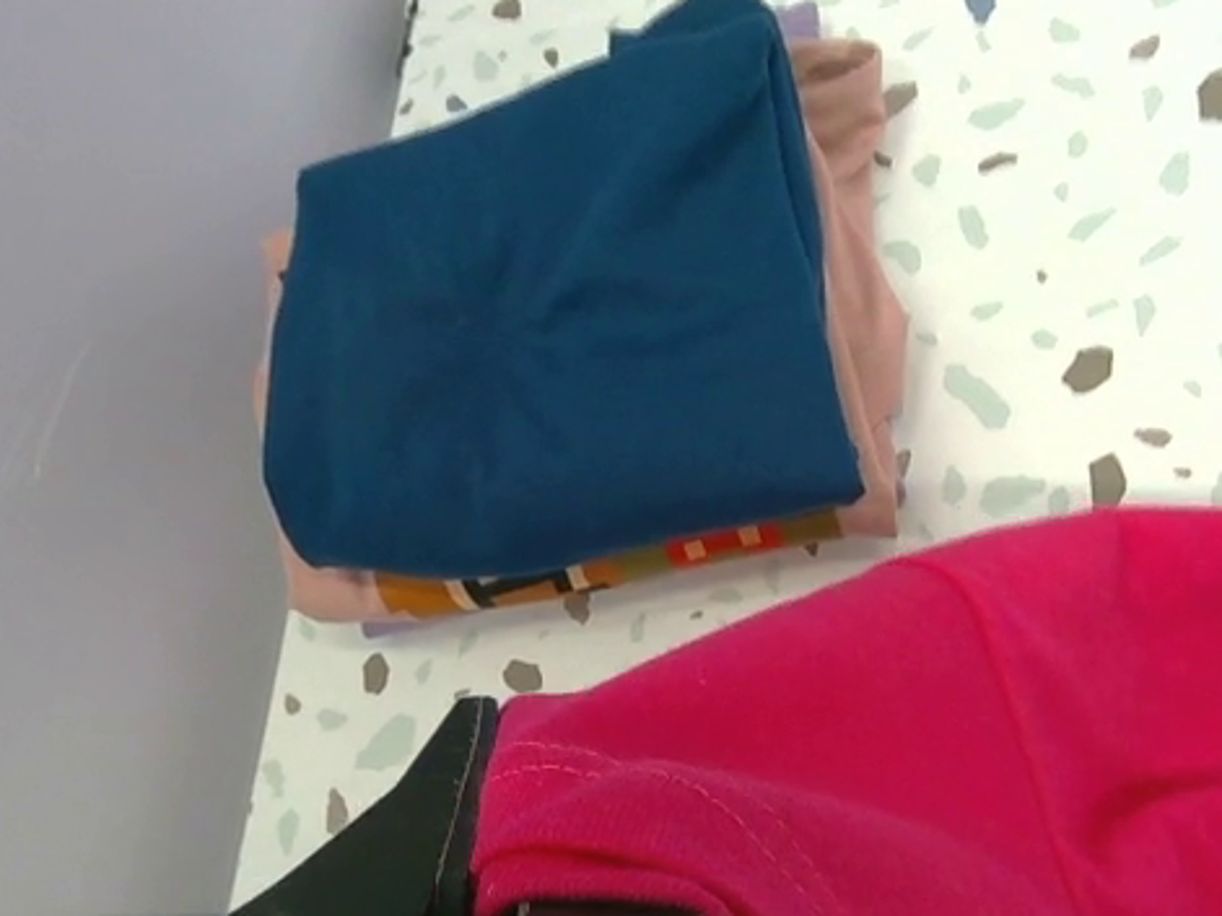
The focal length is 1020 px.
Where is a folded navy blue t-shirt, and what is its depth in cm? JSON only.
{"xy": [556, 315], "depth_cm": 35.9}
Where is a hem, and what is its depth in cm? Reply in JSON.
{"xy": [618, 821], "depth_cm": 9.7}
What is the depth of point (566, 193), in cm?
36.2
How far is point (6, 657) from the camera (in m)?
0.402
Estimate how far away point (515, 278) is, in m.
0.366
